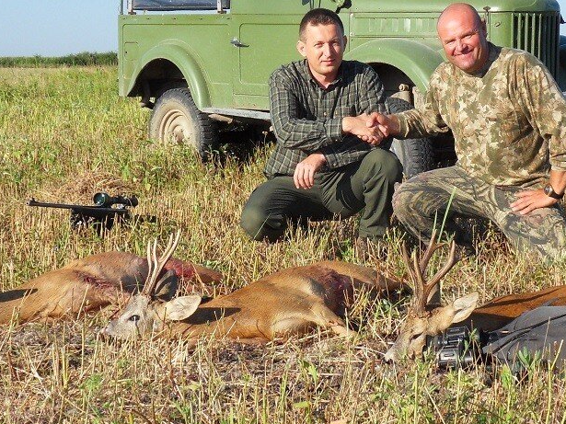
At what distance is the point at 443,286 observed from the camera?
4.89m

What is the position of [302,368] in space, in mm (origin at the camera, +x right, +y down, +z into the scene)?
(67, 542, 3492)

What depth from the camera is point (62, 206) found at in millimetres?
5997

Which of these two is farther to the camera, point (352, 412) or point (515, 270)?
point (515, 270)

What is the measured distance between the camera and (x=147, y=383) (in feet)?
11.6

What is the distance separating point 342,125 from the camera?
5.52 m

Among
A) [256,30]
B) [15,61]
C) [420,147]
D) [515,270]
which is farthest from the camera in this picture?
[15,61]

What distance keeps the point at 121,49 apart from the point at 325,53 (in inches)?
195

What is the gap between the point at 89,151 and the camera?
30.2 ft

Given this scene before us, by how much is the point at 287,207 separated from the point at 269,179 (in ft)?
0.92

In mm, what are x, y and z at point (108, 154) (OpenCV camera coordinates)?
(-1526, -506, 8732)

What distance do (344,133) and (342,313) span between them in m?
1.45

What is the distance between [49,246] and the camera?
5790mm

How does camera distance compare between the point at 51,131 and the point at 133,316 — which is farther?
the point at 51,131

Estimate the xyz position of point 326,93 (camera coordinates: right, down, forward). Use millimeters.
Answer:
(255, -700, 5889)

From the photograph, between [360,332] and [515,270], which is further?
[515,270]

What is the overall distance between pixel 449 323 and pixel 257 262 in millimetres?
1885

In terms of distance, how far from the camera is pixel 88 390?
334 centimetres

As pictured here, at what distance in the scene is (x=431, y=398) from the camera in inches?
122

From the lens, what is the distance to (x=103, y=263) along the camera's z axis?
4.82 meters

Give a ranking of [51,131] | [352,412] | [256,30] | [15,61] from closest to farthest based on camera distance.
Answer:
1. [352,412]
2. [256,30]
3. [51,131]
4. [15,61]

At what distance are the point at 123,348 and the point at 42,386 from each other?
1.24 ft

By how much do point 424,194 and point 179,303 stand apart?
2.11 meters
